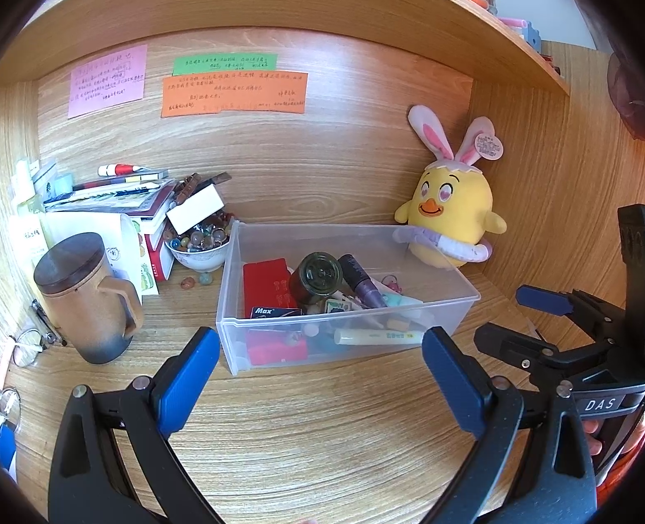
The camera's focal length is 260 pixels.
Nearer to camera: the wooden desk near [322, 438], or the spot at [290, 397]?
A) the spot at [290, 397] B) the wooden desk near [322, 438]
B)
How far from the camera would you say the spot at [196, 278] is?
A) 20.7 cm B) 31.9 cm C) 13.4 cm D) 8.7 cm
B)
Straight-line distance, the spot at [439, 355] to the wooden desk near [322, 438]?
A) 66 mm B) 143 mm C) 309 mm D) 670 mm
B)
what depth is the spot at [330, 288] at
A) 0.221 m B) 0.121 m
A)
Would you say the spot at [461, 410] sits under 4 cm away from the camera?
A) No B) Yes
A)
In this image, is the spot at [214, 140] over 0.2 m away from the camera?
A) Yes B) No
A)
